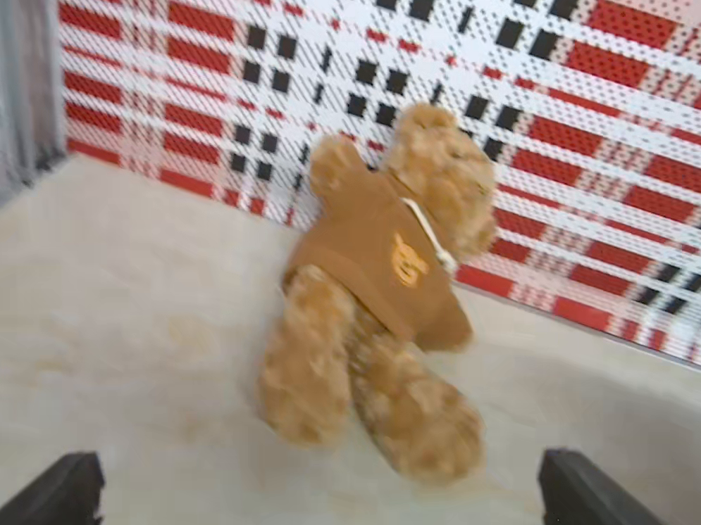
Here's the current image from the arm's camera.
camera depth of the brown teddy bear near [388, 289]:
36 centimeters
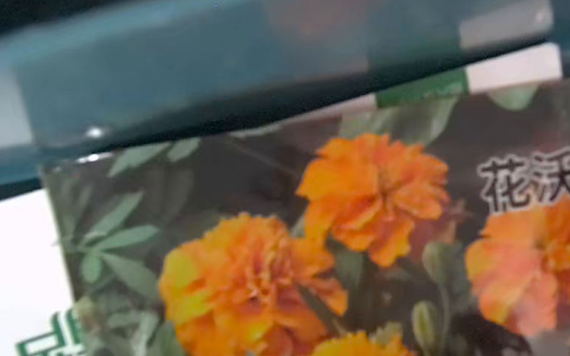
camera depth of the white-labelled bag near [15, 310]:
10 centimeters
